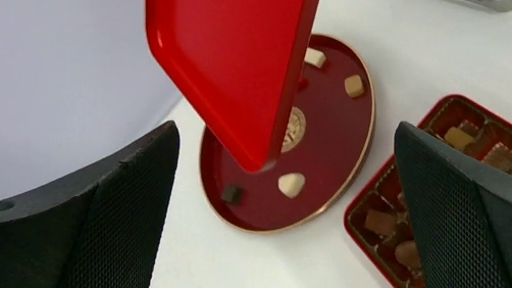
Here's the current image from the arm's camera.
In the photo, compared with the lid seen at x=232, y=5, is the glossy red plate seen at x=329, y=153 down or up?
down
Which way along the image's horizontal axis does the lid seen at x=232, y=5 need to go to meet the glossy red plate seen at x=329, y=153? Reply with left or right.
right
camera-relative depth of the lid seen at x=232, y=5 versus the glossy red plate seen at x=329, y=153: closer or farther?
closer
